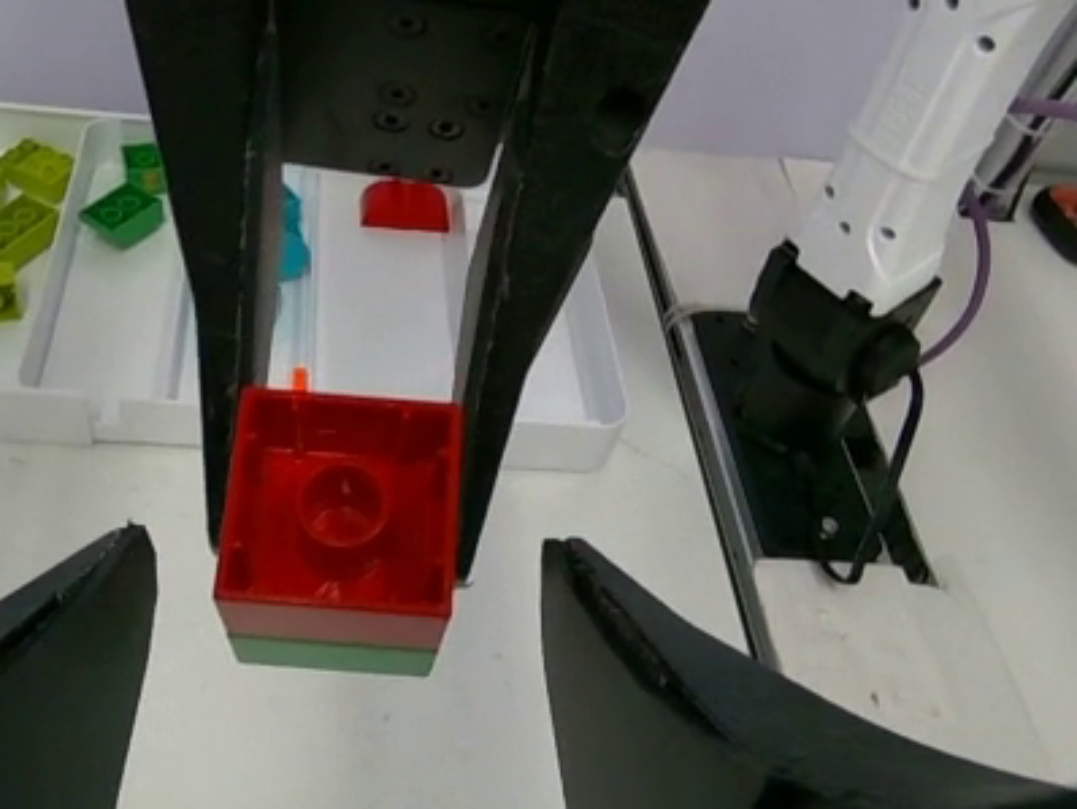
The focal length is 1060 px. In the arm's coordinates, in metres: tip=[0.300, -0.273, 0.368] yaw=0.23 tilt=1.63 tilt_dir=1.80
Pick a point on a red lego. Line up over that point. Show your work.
Red lego: pixel (339, 528)
Going straight down, the gripper lands at: (344, 554)
Gap right in the image ~ -0.001 m
Gap up in the image ~ 0.002 m
Image right, in the arm's axes = (cos(yaw), sin(yaw)) = (cos(0.23), sin(0.23)) = (0.974, 0.228)
Image up, in the arm's axes = (-sin(yaw), cos(yaw)) = (-0.228, 0.974)
Move = gap right * image right + gap up * image up = -0.001 * (0.974, 0.228) + 0.002 * (-0.228, 0.974) = (-0.001, 0.002) m
New position = tip + move = (0.300, -0.273) + (-0.001, 0.002) = (0.299, -0.271) m
Length of the move = sqrt((-0.001)**2 + 0.002**2) = 0.002 m
Lined up before moving (within 0.02 m)? 0.002 < 0.02, so yes
